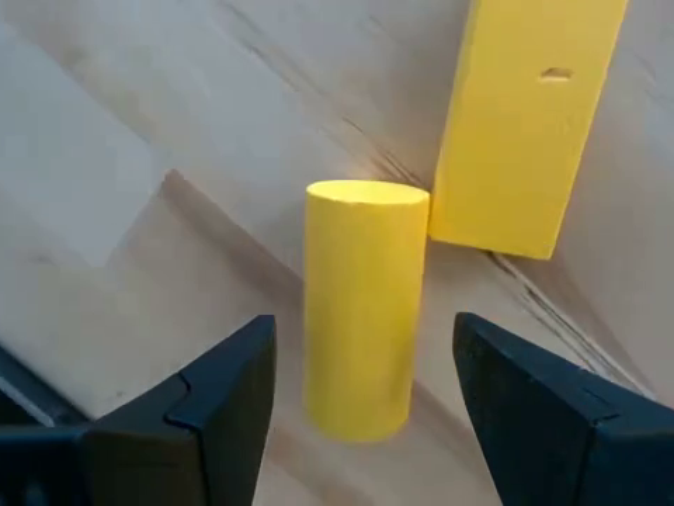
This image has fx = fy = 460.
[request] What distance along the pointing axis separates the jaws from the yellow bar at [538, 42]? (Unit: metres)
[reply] 0.006 m
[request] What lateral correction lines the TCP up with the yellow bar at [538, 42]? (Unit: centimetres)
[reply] Right: 3.3 cm
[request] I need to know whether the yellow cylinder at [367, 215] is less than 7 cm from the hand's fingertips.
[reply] Yep
